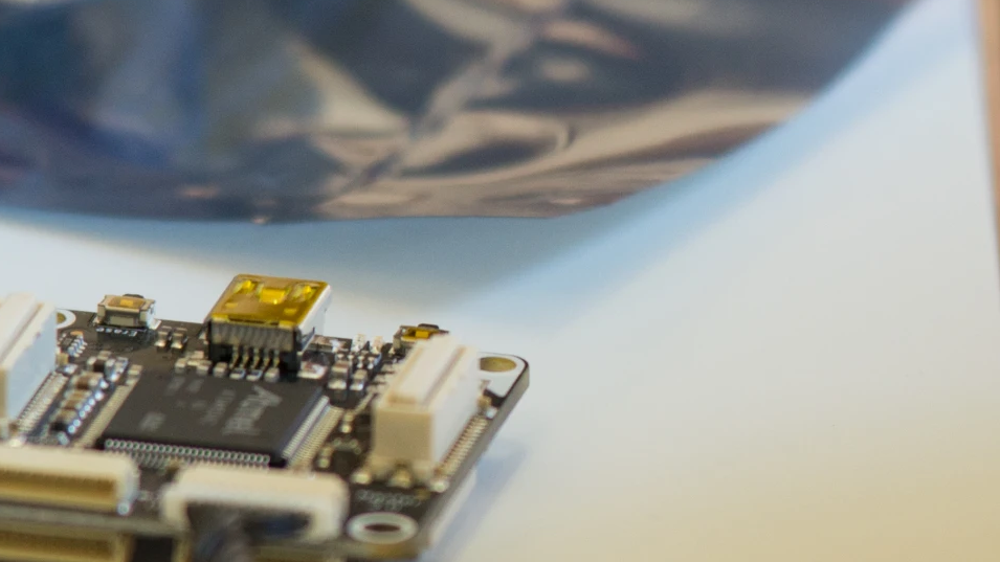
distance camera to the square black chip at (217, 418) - 9.0 inches.
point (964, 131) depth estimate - 10.8 inches.
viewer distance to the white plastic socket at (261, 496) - 8.5 inches.
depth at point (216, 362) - 9.3 inches.
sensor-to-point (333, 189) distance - 10.3 inches.
